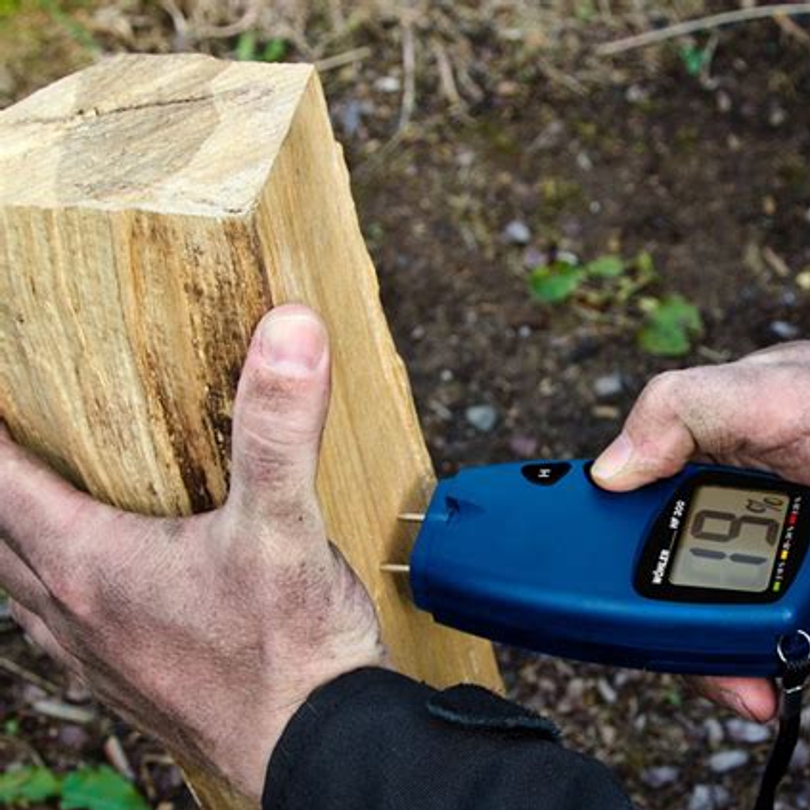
[request] Estimate the distance between the camera and the green plant at x=625, y=295. Use cm. No need to be exact. Don't use digits.
[reply] one hundred centimetres
